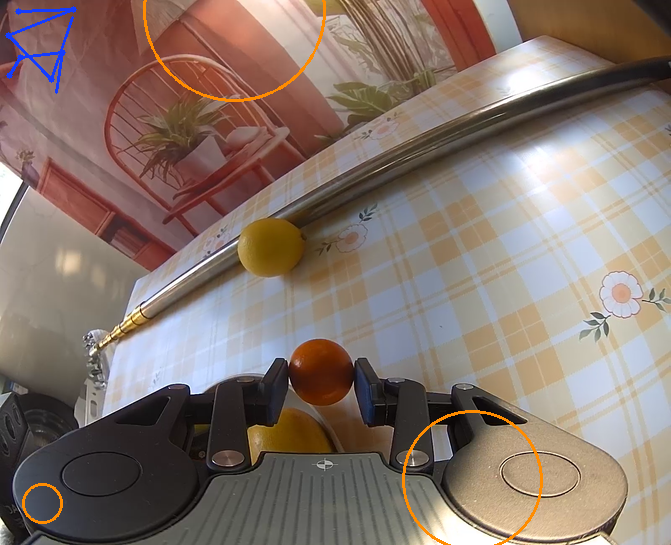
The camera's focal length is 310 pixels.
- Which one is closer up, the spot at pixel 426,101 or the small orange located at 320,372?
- the small orange located at 320,372
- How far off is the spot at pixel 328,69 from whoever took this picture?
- 509 mm
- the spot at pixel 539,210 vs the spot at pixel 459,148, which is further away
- the spot at pixel 459,148
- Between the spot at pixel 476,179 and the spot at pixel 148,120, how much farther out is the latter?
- 347 mm
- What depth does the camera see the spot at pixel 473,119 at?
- 216 mm
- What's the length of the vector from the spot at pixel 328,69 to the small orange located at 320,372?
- 609 mm
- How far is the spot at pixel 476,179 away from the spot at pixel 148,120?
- 700 mm
